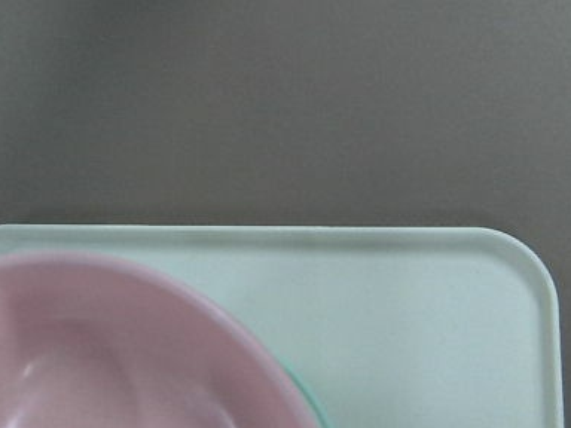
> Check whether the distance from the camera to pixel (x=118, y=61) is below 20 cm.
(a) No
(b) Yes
a
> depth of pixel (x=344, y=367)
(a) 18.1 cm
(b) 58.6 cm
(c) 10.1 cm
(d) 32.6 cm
d
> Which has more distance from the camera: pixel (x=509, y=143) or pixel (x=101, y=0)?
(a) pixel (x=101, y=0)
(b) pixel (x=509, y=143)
a
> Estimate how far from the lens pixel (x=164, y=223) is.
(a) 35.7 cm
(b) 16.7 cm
a
